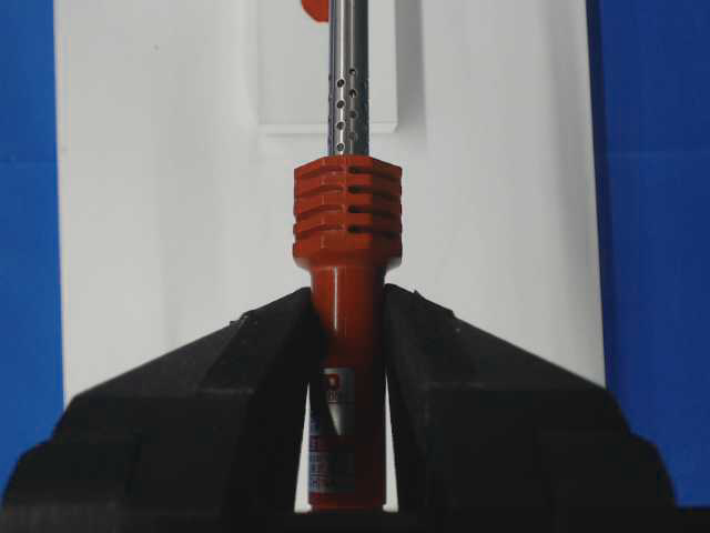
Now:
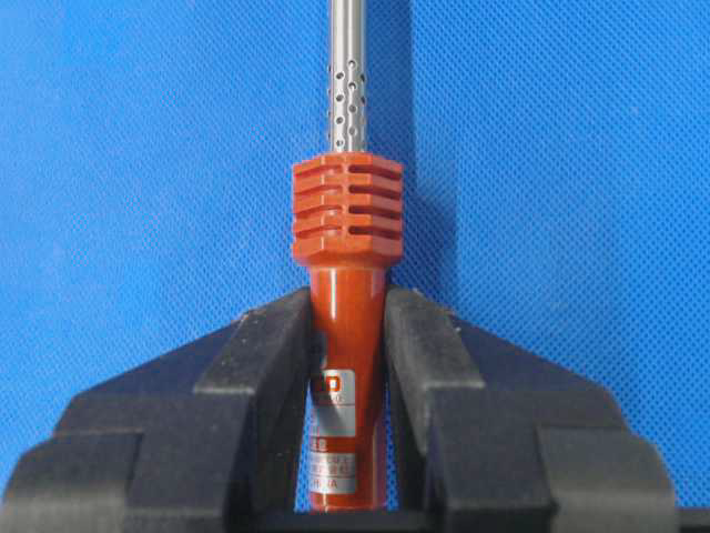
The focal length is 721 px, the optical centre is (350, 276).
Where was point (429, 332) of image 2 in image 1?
on the gripper
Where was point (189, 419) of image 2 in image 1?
on the gripper
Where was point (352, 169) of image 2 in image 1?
moved
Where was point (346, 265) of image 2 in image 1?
moved
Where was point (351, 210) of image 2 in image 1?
moved
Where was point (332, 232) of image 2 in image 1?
moved
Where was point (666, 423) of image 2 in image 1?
out of view
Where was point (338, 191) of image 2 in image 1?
moved
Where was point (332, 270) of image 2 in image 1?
moved
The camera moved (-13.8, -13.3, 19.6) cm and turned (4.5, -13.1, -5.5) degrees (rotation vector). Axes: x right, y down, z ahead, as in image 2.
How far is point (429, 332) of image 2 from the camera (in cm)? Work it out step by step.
Same point in image 1: it moves with the camera, so can't triangulate
Depth ≈ 11.1 cm
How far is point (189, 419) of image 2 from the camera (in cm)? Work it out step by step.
Same point in image 1: it moves with the camera, so can't triangulate
Depth ≈ 7.8 cm
